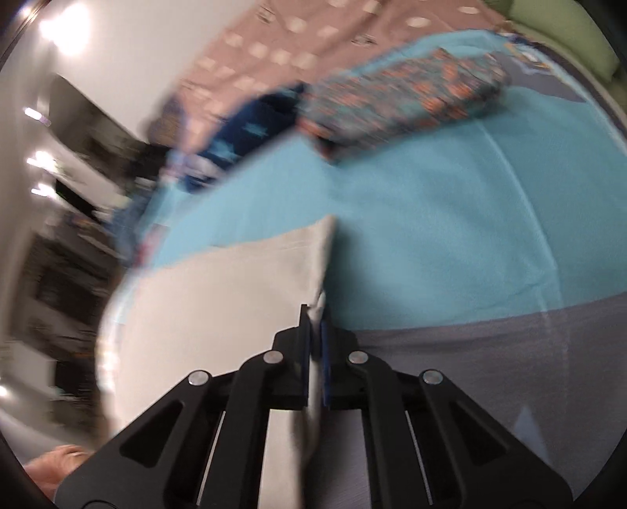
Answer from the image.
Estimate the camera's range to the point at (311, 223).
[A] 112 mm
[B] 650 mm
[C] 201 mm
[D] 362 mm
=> [C] 201 mm
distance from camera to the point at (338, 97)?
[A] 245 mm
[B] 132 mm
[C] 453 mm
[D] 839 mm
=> [A] 245 mm
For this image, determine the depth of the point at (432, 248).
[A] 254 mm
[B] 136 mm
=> [B] 136 mm
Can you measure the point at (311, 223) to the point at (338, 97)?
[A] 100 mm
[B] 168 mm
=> [B] 168 mm
